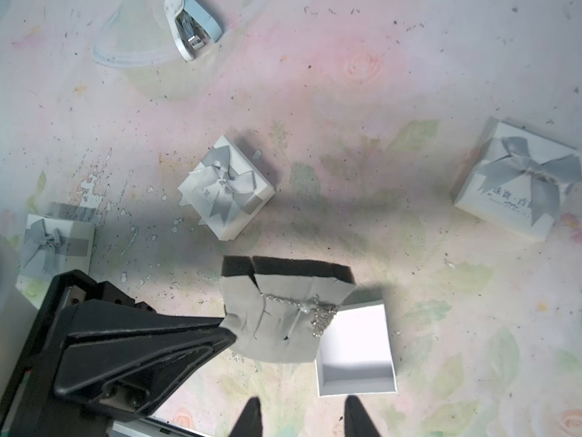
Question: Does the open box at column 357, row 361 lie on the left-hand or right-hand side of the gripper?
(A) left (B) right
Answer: (B)

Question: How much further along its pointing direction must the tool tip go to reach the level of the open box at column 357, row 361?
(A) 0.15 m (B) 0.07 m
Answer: (A)

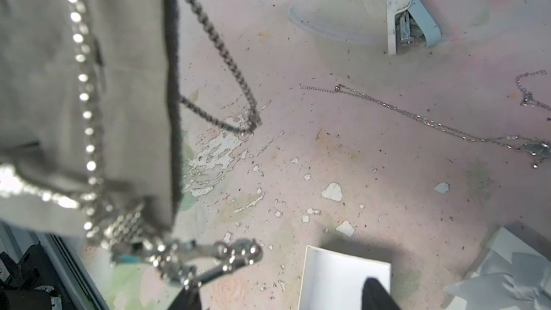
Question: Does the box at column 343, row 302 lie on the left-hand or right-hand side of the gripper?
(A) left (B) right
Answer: (B)

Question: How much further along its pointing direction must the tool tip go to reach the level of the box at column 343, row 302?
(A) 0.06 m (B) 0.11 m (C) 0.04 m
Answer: (B)

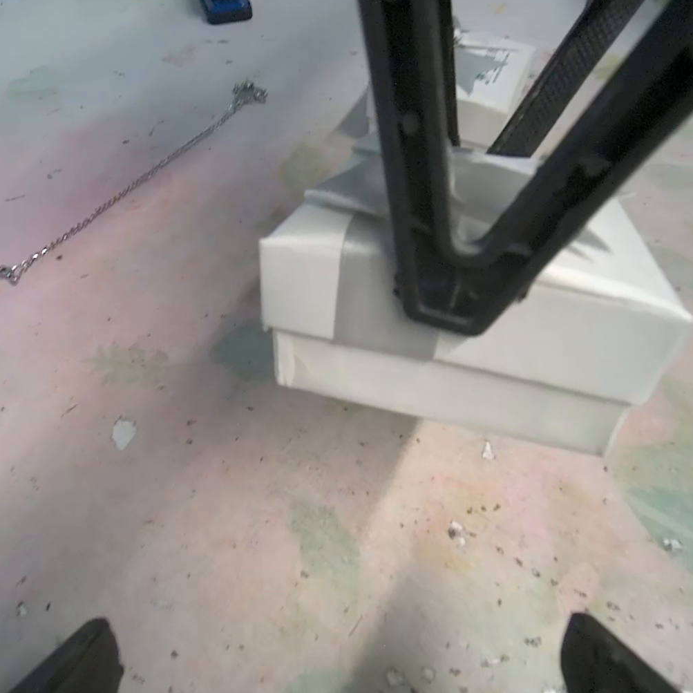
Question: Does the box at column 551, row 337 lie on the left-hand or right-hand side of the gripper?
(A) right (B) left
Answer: (A)

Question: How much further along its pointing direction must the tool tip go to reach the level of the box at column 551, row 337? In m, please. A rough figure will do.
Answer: 0.02 m

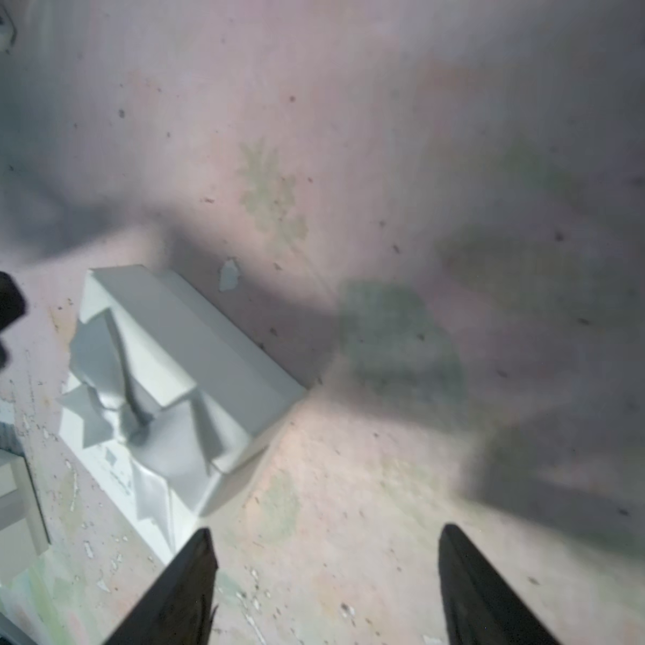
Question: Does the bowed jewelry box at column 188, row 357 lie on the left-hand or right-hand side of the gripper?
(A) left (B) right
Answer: (A)

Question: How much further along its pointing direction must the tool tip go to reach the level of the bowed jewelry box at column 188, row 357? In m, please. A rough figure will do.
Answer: 0.03 m

